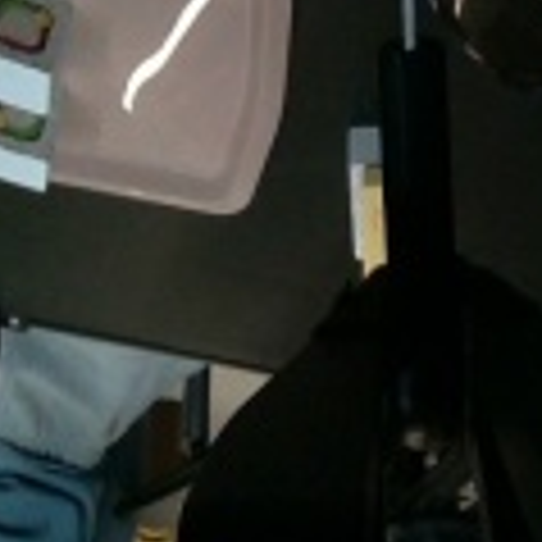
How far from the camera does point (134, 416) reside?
944 mm

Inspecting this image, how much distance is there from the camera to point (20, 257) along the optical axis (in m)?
0.495

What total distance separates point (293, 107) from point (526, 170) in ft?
0.459

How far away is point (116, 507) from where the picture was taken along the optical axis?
3.555ft

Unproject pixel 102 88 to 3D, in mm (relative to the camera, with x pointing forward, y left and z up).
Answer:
(382, 85, 71)

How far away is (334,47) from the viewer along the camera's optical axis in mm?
353

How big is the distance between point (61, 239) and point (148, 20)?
0.165 metres

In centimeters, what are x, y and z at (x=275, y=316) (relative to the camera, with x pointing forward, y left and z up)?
(52.7, -0.5, -2.4)

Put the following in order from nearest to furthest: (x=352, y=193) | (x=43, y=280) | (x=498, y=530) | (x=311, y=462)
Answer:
(x=311, y=462)
(x=498, y=530)
(x=352, y=193)
(x=43, y=280)

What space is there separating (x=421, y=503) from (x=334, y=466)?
0.723 metres

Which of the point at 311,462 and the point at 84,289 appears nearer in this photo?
the point at 311,462

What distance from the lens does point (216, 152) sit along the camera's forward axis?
0.410m

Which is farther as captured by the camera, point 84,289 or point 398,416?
point 84,289

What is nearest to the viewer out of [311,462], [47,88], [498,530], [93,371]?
[311,462]

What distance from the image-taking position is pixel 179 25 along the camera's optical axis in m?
0.350

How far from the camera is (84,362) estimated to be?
0.852 m

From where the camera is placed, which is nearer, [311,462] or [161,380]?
[311,462]

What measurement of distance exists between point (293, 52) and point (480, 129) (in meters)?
0.111

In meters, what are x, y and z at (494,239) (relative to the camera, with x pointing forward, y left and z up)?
(0.451, -0.145, 0.015)

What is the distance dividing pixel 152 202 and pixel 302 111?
0.368 feet

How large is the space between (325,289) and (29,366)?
0.452 meters

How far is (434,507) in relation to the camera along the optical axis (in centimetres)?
76.5

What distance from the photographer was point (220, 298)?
51.5 centimetres
